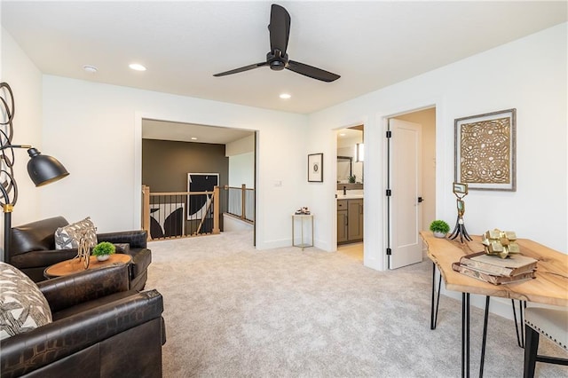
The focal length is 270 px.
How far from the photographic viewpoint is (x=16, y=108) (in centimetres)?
251

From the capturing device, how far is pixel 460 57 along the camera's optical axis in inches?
104

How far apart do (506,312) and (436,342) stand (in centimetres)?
94

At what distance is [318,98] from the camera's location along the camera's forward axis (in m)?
4.07

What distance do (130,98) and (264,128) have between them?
6.77 feet

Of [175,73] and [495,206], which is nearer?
[495,206]

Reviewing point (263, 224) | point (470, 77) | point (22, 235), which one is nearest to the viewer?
point (22, 235)

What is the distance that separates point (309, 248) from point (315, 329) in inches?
105

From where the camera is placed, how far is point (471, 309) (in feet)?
8.45

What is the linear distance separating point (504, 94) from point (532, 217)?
1114mm

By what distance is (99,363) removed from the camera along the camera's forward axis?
110 centimetres

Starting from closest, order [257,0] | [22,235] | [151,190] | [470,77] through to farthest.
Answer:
[257,0], [22,235], [470,77], [151,190]

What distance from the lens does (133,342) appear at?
1194mm

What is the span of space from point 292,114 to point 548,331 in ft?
14.4

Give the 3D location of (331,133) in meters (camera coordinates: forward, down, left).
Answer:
(4.57, -0.95, -0.82)

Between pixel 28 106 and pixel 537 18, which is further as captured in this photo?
pixel 28 106

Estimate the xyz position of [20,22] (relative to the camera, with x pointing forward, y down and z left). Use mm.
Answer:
(2113, -1325, 2096)

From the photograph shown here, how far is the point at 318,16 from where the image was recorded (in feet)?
6.55

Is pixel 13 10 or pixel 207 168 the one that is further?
pixel 207 168

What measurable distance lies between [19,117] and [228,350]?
293 centimetres

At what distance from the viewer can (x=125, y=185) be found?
3615 millimetres

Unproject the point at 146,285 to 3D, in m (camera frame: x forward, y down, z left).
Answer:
(3.12, 1.13, 1.61)

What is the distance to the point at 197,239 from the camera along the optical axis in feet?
18.1
